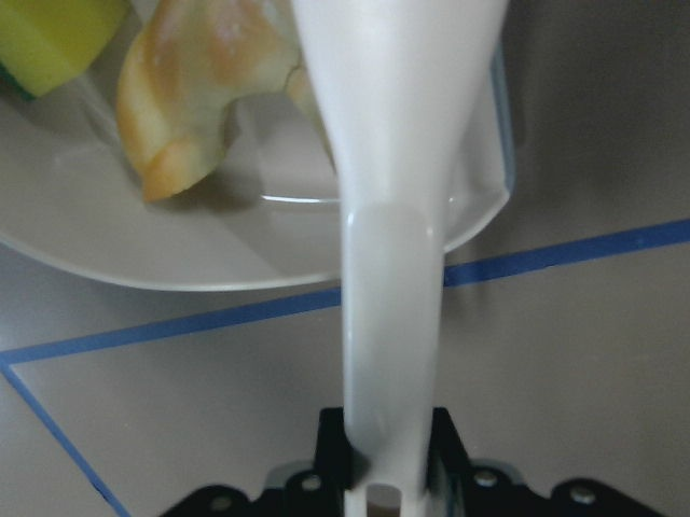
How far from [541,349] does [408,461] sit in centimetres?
12.0

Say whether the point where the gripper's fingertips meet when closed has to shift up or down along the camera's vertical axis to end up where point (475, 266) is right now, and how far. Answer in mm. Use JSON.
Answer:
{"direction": "up", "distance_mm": 55}

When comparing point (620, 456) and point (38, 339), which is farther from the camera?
point (38, 339)

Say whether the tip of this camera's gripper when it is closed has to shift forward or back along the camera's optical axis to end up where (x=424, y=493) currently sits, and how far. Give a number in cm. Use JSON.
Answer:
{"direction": "back", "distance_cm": 2.7}

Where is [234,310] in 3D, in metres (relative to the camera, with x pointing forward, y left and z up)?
(0.241, 0.056, -0.027)

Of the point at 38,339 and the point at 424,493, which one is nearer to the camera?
the point at 424,493

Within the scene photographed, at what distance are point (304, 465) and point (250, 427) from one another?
176 millimetres

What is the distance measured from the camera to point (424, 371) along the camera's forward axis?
112 mm

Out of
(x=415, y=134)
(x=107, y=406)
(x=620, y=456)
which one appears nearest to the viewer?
(x=415, y=134)

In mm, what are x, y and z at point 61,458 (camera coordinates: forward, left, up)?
(334, 195, -137)

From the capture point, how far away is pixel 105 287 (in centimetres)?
24.6

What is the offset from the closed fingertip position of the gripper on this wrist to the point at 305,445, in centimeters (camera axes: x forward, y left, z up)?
(12.5, 3.7, -4.9)

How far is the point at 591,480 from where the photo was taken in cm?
10.7

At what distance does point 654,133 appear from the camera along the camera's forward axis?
0.554 feet

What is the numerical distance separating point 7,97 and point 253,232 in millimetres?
109

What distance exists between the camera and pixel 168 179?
18.9cm

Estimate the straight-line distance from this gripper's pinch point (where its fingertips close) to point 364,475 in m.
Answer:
0.033

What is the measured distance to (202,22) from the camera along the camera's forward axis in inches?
5.91

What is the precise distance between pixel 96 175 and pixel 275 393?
139 mm

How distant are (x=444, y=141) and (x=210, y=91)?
103 millimetres

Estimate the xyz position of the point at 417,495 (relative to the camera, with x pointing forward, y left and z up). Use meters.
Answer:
(0.131, -0.017, -0.063)

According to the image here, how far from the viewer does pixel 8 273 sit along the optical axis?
253 mm

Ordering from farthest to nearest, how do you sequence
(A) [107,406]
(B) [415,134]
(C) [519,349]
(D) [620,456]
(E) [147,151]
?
(A) [107,406] > (D) [620,456] > (C) [519,349] > (E) [147,151] > (B) [415,134]

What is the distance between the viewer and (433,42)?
0.082 metres

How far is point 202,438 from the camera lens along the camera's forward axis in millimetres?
297

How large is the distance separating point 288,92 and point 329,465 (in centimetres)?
10.8

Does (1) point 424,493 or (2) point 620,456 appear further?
(2) point 620,456
